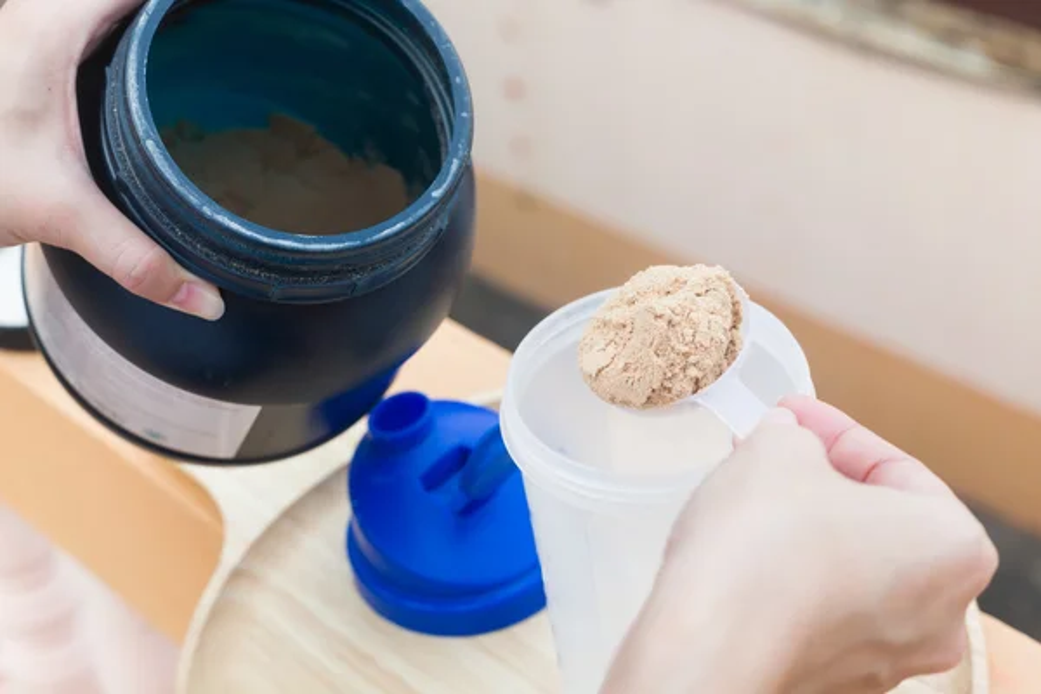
- How far is it from the white label on jar at (129,380) over to the blue plastic lid at (441,521)?
[a] 0.130 meters [b] 0.074 meters
- a
- How far from the camera would you say the scoop handle is?
[a] 0.228 meters [b] 0.476 meters
- b
- please estimate depth for point (849,457)
[a] 0.444 meters [b] 0.968 meters
- a
- Work out how far the white label on jar is from the camera's viewpoint.
[a] 0.364 meters [b] 0.244 meters [c] 0.543 meters
- c
- Tell me: the brown protein powder at (663,335) or the blue plastic lid at (441,521), which is nearer the camera?
[a] the brown protein powder [b] the blue plastic lid
- a
- Can you see whether point (425,490) or point (340,248) is farther from the camera?
[a] point (340,248) [b] point (425,490)
- b
